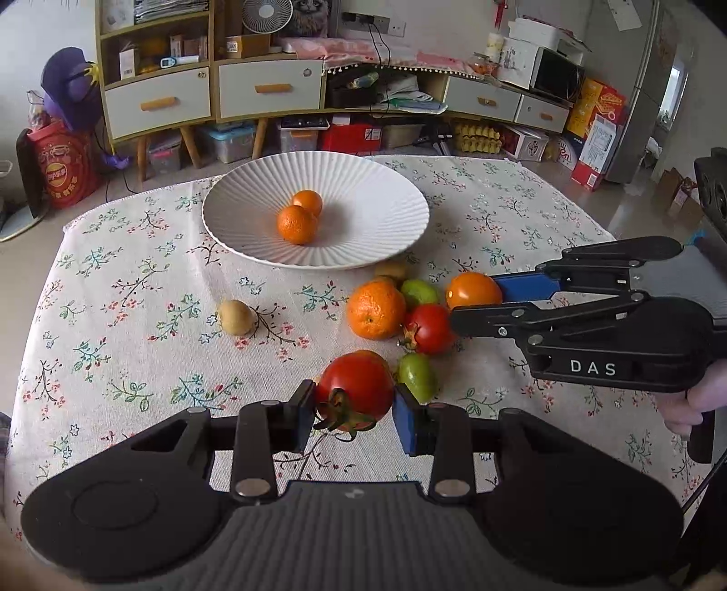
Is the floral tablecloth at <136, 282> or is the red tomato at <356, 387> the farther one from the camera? The floral tablecloth
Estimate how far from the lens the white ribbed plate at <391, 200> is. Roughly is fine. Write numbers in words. Three hundred thirty millimetres
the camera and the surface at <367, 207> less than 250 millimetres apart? No
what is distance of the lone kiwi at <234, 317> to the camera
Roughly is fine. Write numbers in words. Two hundred twenty-seven millimetres
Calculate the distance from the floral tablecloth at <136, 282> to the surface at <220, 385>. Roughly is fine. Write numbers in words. One hundred forty-one millimetres
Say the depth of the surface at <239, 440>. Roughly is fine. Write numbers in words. Seventy-nine millimetres
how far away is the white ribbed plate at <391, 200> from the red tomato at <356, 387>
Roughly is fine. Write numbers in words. Two hundred forty-five millimetres
